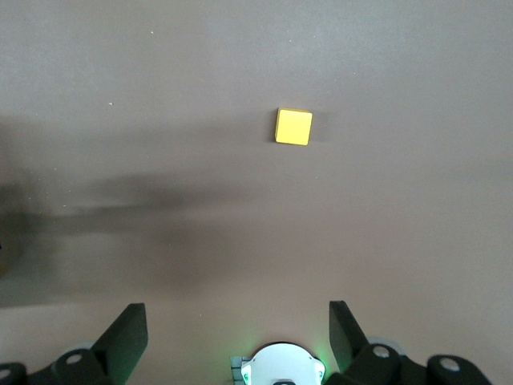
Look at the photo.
Set the gripper width for the yellow cube: how wide is it (millimeters)? Digits only.
=> 50
What distance separates the yellow cube from the camera (millimeters)? Digits only.
=> 471
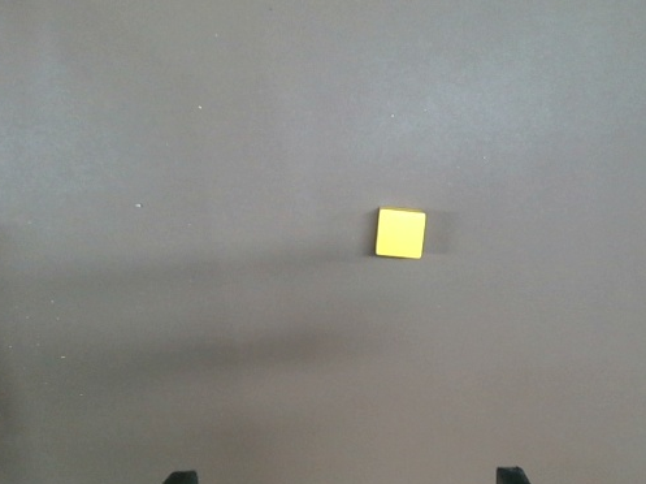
What distance separates the yellow cube from the camera (millimeters)? Digits only.
=> 542
